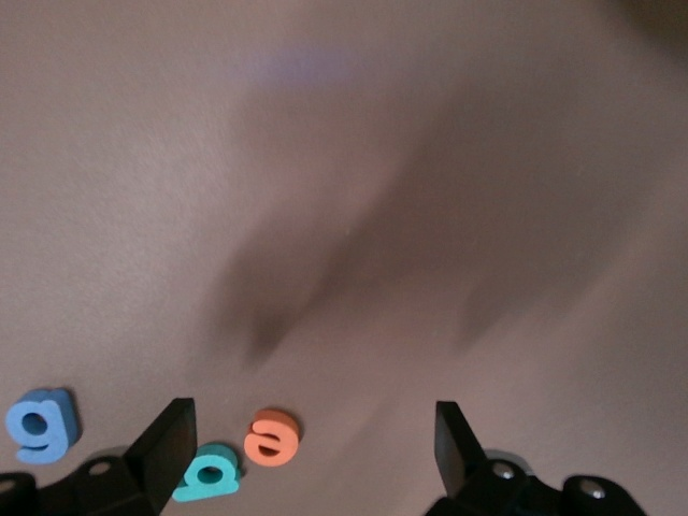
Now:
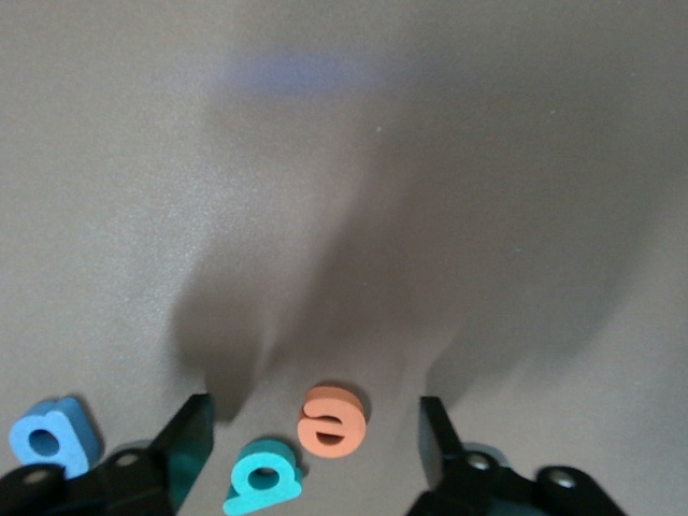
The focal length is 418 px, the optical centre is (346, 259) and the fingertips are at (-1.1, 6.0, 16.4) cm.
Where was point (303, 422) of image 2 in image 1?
[250, 436]
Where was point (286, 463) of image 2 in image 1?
[230, 465]
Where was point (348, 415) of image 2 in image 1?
[285, 435]
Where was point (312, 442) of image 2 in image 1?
[254, 452]
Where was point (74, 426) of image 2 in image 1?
[63, 413]
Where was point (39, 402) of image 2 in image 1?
[35, 390]
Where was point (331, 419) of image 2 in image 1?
[272, 437]
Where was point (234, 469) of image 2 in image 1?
[188, 465]
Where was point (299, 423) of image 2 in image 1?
[246, 436]
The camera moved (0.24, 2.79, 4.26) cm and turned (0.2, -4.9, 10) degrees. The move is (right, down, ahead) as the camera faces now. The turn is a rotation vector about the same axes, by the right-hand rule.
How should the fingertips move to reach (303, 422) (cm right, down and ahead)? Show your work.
Same point in image 1: (250, 436)
Lens distortion: small
Without the rotation = (250, 436) rotated by (-0.2, 4.9, -10) degrees = (318, 446)
Parallax in y = 446 - 422 = 24 px
Pixels from centre = 446 - 259 = 187 px
Depth = (focal length * move down - pixels from centre * move ahead) / parallax = (418 * 2.79 - 187 * 4.26) / 24 = (1166.22 - 796.62) / 24 = 369.6 / 24 = 15.4 cm
Right of the camera = (x - centre x) * depth / focal length = (303 - 346) * 15.4 / 418 = -1.6 cm
Down from the camera = (y - centre y) * depth / focal length = (422 - 259) * 15.4 / 418 = 6.0 cm
From the fingertips = (right, down, depth) - fingertips = (-1.6, 6.0, 15.4) - (-1.1, 6.0, 16.4) = (-0.5, 0.0, -1.0) cm
Between the fingers? yes
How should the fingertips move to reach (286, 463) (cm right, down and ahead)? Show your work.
Same point in image 1: (230, 465)
Lens distortion: small
Without the rotation = (230, 465) rotated by (-0.2, 4.9, -10) degrees = (304, 477)
Parallax in x = 304 - 286 = 18 px
Pixels from centre = 304 - 346 = -42 px
Depth = (focal length * move right - pixels from centre * move ahead) / parallax = (418 * 0.24 - (-42) * 4.26) / 18 = (100.32 - (-178.92)) / 18 = 279.24 / 18 = 15.5 cm
Right of the camera ≈ -2.3 cm
Down from the camera ≈ 7.7 cm
From the fingertips = (right, down, depth) - fingertips = (-2.3, 7.7, 15.5) - (-1.1, 6.0, 16.4) = (-1.2, 1.7, -0.9) cm
Between the fingers? maybe
